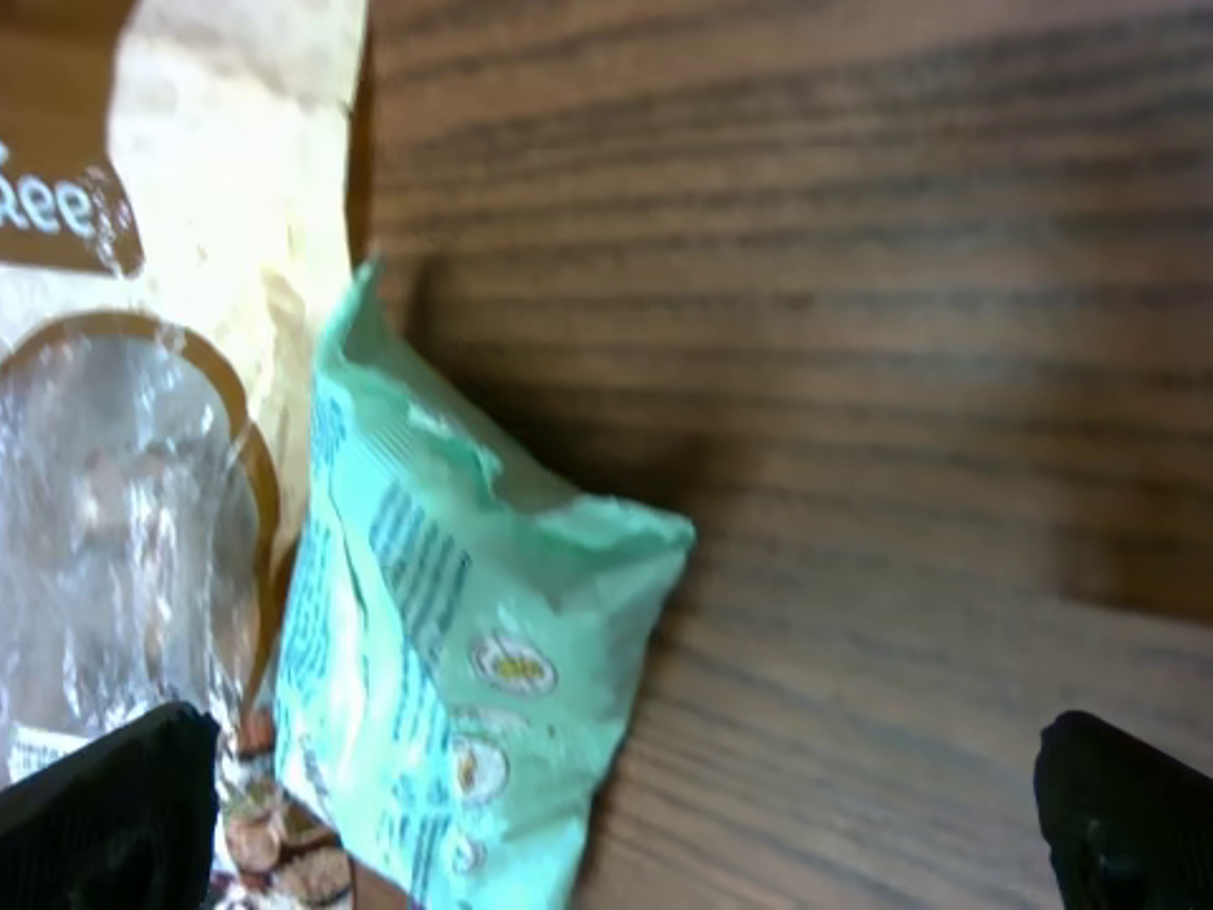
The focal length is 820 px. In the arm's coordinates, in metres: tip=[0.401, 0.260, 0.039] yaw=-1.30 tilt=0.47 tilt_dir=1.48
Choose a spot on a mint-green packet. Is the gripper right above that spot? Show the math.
Mint-green packet: at (483, 580)
Going straight down, the gripper lands at: (768, 598)
Error right in the image ≈ -0.026 m
Error up in the image ≈ 0.015 m
Image right, in the arm's axes = (cos(yaw), sin(yaw)) = (cos(-1.30), sin(-1.30)) = (0.267, -0.964)
Image up, in the arm's axes = (-sin(yaw), cos(yaw)) = (0.964, 0.267)
Move = error right · image right + error up · image up = -0.026 · (0.267, -0.964) + 0.015 · (0.964, 0.267) = (0.008, 0.029) m
Target = tip + move = (0.401, 0.260) + (0.008, 0.029) = (0.409, 0.289) m
Length of the move = √(0.008² + 0.029²) = 0.030 m
Lined up (within 0.02 m)? 0.030 ≥ 0.02, so no
